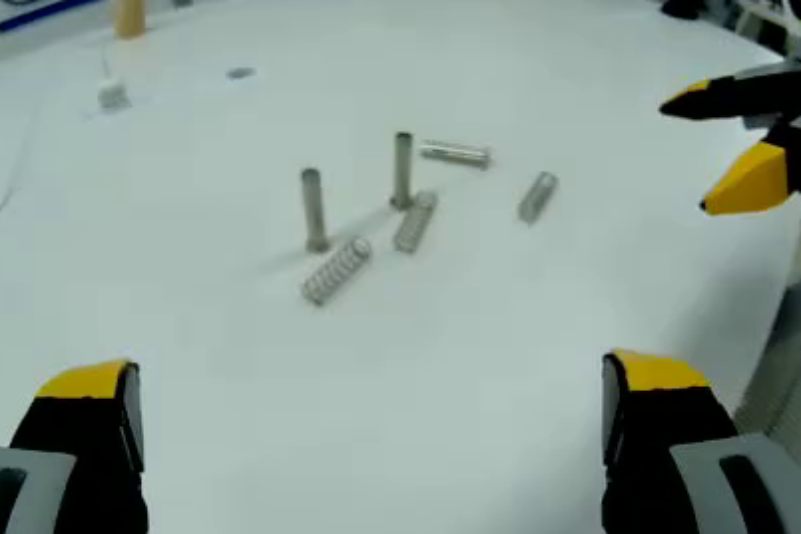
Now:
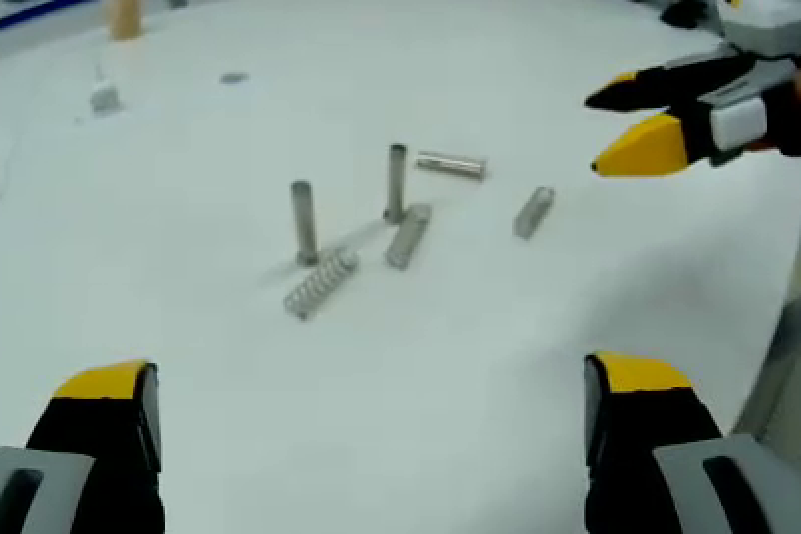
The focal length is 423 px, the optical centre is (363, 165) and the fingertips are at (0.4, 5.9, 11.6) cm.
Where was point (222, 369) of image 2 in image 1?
[233, 357]
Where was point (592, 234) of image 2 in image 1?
[598, 220]
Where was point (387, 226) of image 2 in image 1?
[394, 212]
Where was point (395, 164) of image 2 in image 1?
[401, 151]
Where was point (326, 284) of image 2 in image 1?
[342, 273]
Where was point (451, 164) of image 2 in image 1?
[455, 152]
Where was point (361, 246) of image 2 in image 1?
[371, 232]
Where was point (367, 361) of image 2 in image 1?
[380, 346]
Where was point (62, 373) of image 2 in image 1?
[48, 373]
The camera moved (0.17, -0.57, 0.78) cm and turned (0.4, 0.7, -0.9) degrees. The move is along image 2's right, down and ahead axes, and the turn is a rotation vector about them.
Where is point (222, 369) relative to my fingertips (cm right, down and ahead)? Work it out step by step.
Match in image 1: (233, 357)
Lens distortion: too large to triangulate
Estimated depth ≈ 19.5 cm
Right of the camera ≈ -7.4 cm
Down from the camera ≈ 10.7 cm
From the fingertips = (right, down, depth) − fingertips = (-7.4, 10.7, 19.5) − (0.4, 5.9, 11.6) = (-7.8, 4.8, 7.9) cm
Between the fingers? no
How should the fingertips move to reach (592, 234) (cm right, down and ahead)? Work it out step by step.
Match in image 1: (598, 220)
Lens distortion: too large to triangulate
Estimated depth ≈ 28.3 cm
Right of the camera ≈ 17.3 cm
Down from the camera ≈ 5.2 cm
From the fingertips = (right, down, depth) − fingertips = (17.3, 5.2, 28.3) − (0.4, 5.9, 11.6) = (16.9, -0.7, 16.7) cm
Between the fingers? no
